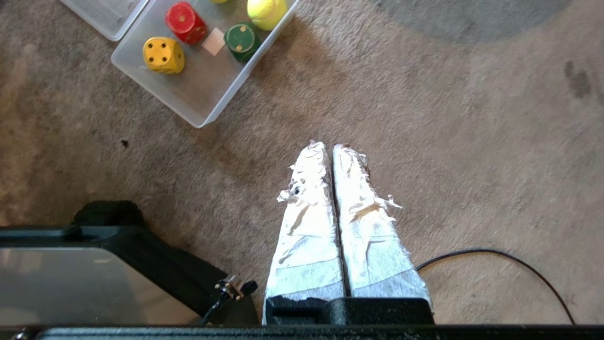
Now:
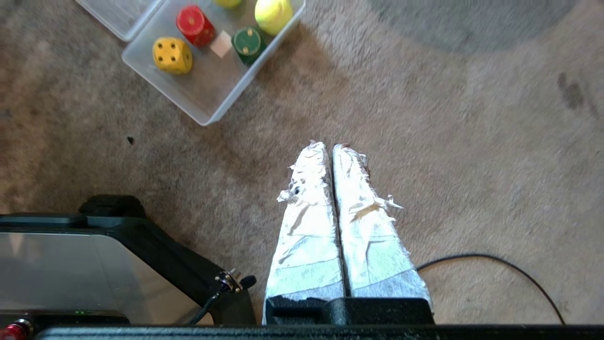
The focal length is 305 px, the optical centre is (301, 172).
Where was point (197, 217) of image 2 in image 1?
[196, 220]
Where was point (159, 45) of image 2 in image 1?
[149, 45]
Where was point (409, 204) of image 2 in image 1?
[412, 200]
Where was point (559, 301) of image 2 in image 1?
[566, 294]
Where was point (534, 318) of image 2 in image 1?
[541, 312]
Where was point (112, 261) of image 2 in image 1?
[107, 274]
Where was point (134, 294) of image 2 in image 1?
[132, 306]
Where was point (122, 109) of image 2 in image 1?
[115, 112]
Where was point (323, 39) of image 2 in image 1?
[319, 33]
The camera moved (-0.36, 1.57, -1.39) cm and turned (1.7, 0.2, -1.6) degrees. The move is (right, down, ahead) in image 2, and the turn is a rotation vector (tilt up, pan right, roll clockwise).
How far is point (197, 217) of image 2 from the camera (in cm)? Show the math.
Same point in image 1: (196, 220)
Lens distortion: small
Without the rotation = (196, 220) rotated by (-1.7, -0.2, 1.6) degrees = (193, 226)
Parallax in y = 226 - 217 = 9 px, too small to triangulate
Depth by eye ≈ 59.9 cm
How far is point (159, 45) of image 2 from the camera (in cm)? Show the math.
Same point in image 1: (149, 45)
Lens distortion: small
Without the rotation = (149, 45) rotated by (-1.7, -0.2, 1.6) degrees = (153, 51)
Parallax in x = 153 - 159 = -6 px, too small to triangulate
Depth by eye ≈ 52.0 cm
